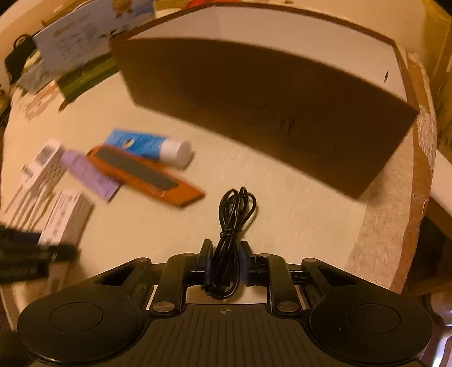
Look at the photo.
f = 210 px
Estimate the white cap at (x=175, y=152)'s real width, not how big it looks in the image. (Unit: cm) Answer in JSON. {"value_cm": 3.3}
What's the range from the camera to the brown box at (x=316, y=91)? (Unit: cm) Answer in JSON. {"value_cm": 12.4}
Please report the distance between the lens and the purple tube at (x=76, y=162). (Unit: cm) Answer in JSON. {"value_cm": 21.3}
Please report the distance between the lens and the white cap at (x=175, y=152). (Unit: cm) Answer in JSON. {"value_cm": 20.1}
